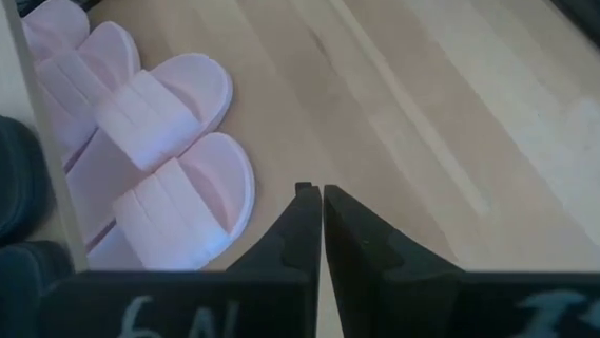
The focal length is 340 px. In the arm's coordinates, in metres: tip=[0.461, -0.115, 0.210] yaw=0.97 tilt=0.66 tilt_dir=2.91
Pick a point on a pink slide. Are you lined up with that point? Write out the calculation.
Pink slide: pixel (184, 211)
Going straight down, the gripper lands at: (368, 223)
Offset right in the picture ≈ -0.160 m
Offset up in the picture ≈ 0.010 m
Picture right, in the arm's axes = (cos(yaw), sin(yaw)) = (cos(0.97), sin(0.97)) = (0.565, 0.825)
Picture up, in the arm's axes = (-sin(yaw), cos(yaw)) = (-0.825, 0.565)
Move = offset right × picture right + offset up × picture up = -0.160 × (0.565, 0.825) + 0.010 × (-0.825, 0.565) = (-0.099, -0.126) m
New position = tip + move = (0.461, -0.115) + (-0.099, -0.126) = (0.362, -0.241) m
Distance to move = √((-0.099)² + (-0.126)²) = 0.160 m
Lined up (within 0.02 m)? 0.160 ≥ 0.02, so no
